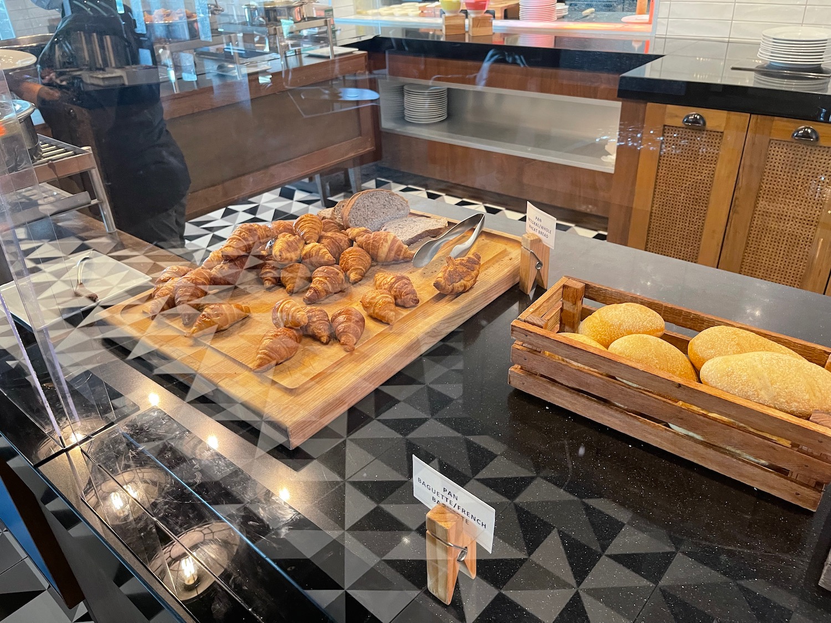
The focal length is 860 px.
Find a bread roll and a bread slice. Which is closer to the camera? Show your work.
Bread roll: at (729, 345), depth ≈ 96.9 cm
Bread slice: at (373, 209), depth ≈ 135.0 cm
Depths: 96.9 < 135.0
Closer: bread roll
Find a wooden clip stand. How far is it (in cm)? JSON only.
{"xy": [447, 553], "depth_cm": 78.5}
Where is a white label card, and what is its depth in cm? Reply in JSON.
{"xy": [455, 501], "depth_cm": 80.0}
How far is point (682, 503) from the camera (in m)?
0.89
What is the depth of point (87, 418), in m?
1.14
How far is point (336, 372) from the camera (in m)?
1.05
